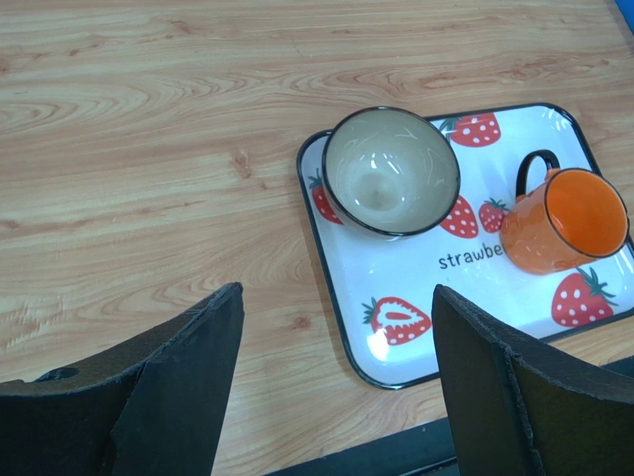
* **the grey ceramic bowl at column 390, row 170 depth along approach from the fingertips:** 26.1 cm
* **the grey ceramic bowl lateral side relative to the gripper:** right
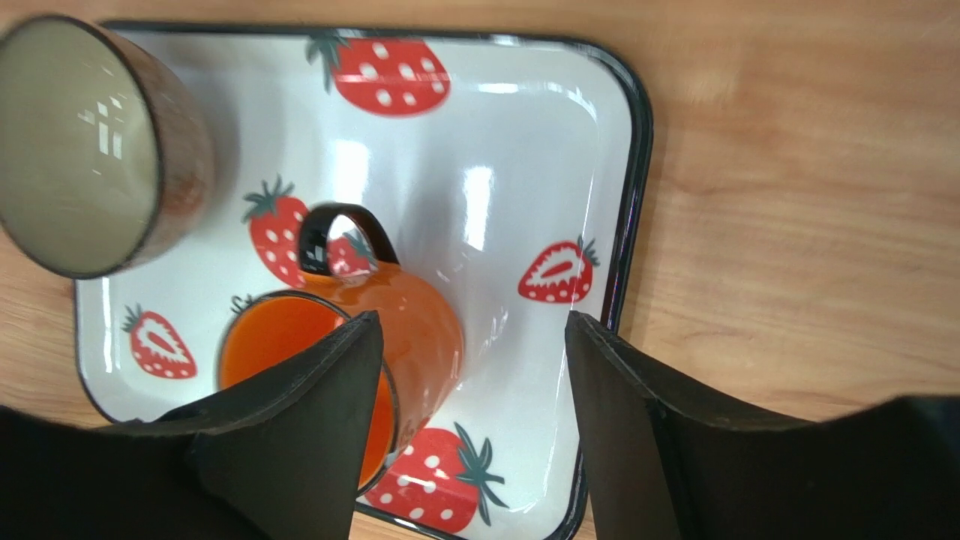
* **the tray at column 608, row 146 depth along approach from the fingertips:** 9.9 cm
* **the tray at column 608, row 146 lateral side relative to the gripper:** right
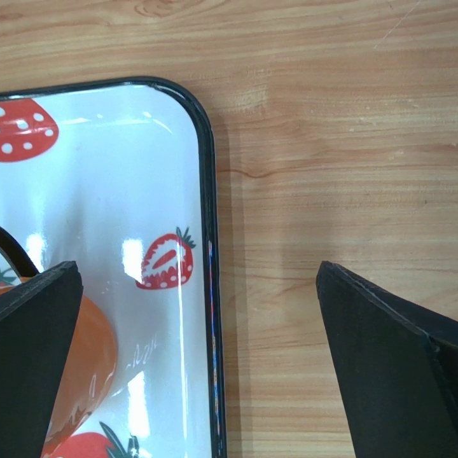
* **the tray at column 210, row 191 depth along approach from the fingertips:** 7.7 cm
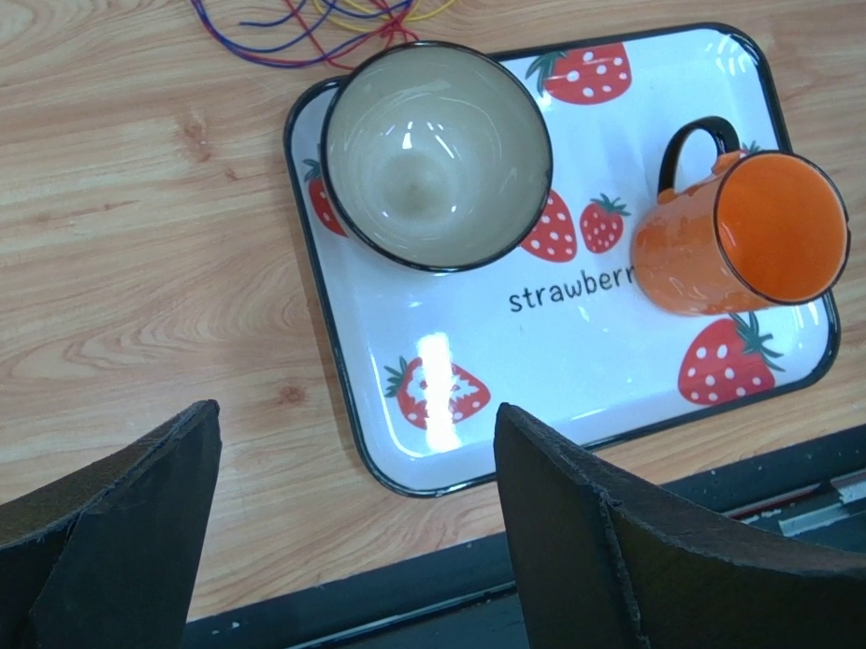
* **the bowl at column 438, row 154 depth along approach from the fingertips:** 25.5 cm
